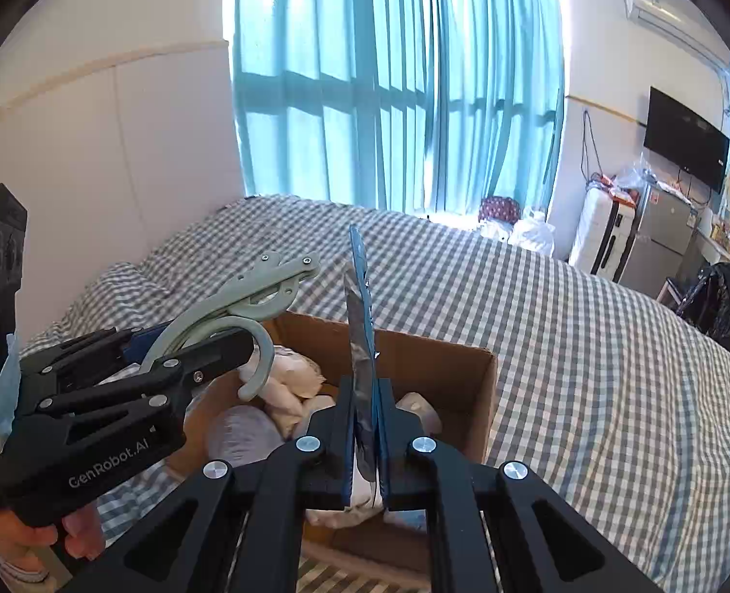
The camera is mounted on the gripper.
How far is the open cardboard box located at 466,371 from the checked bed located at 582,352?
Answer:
Roughly 21.5 centimeters in a straight line.
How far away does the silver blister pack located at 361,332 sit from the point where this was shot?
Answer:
That's 9.3 centimeters.
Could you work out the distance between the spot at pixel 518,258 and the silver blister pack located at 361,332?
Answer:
Around 45.6 centimeters.
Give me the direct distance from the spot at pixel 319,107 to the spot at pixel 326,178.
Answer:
About 30.3 centimeters apart.
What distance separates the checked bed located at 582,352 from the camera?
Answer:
Around 31.5 centimeters.
